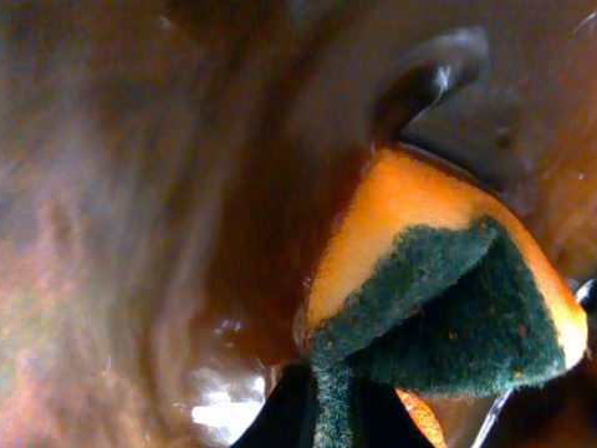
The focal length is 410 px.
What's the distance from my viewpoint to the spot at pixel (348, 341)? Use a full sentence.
The depth of the spot at pixel (348, 341) is 7.3 cm.
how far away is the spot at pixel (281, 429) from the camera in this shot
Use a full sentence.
Measured from the camera, the spot at pixel (281, 429) is 5.9 cm away.
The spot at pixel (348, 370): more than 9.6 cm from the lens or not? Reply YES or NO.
NO.
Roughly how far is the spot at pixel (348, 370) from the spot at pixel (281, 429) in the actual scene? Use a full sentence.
A straight line from the spot at pixel (348, 370) to the spot at pixel (281, 429) would be 2.0 cm long.
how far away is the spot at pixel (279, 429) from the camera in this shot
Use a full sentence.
Judging by eye, the spot at pixel (279, 429) is 5.9 cm from the camera.
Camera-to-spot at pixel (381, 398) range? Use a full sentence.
The spot at pixel (381, 398) has a depth from the camera of 6.6 cm.
